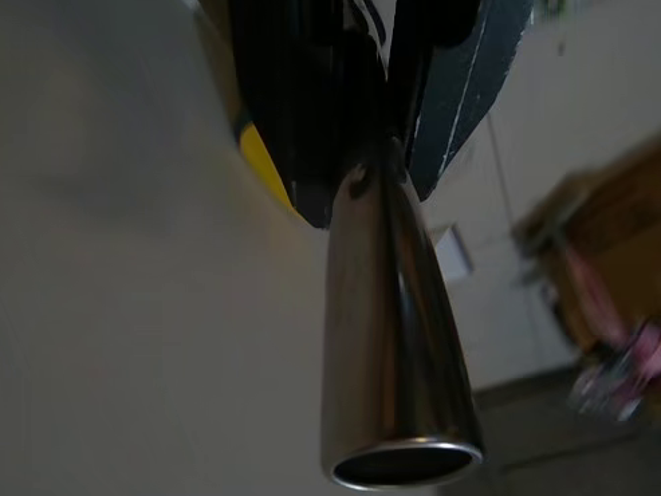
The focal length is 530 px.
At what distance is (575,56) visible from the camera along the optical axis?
0.977m

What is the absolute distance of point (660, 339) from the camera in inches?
39.88

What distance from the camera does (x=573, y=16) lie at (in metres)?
0.924

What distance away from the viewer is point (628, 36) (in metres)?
0.962

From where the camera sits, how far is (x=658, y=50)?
0.990 meters
